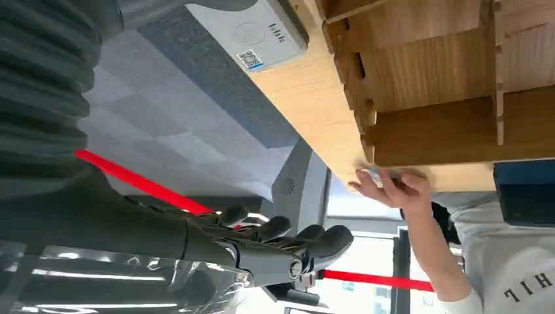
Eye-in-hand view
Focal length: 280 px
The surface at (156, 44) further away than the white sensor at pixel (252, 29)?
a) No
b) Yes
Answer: b
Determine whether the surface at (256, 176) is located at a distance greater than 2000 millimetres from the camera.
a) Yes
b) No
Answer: a
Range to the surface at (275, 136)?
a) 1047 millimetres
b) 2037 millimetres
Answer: b
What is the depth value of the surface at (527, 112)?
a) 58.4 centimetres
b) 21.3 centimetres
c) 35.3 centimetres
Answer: b
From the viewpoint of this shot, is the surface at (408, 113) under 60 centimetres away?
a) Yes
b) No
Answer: a
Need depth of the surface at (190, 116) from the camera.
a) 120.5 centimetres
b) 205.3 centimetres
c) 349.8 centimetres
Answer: b
